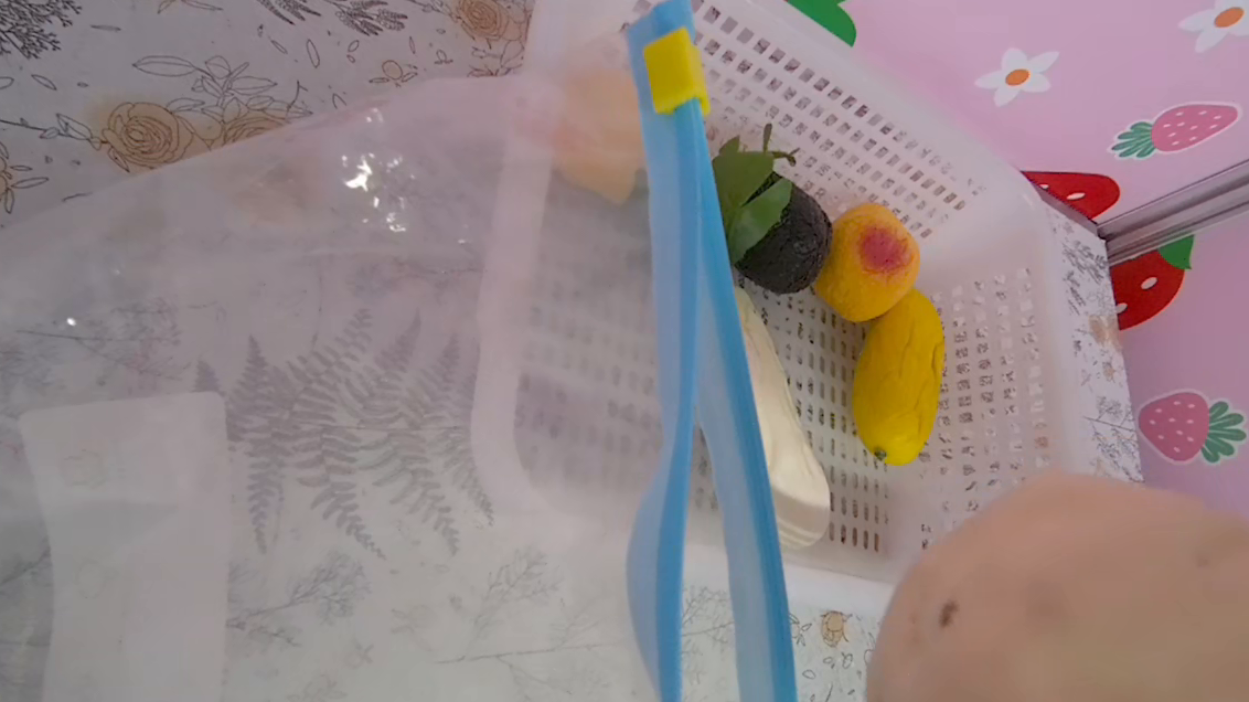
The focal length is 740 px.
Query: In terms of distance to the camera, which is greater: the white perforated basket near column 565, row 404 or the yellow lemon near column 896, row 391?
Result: The yellow lemon.
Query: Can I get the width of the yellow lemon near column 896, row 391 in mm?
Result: 49mm.
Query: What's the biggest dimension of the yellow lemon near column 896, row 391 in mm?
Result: 107mm.
